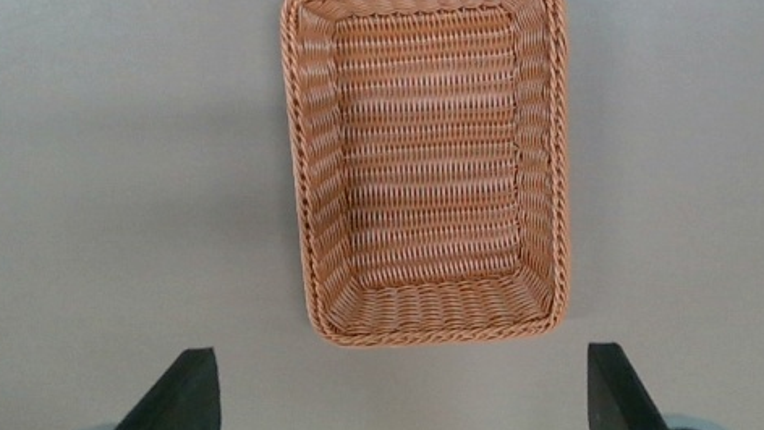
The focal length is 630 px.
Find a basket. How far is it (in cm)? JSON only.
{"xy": [426, 76], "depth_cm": 60.5}
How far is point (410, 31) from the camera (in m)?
0.596
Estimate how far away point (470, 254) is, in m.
0.640
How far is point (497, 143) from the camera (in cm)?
61.7
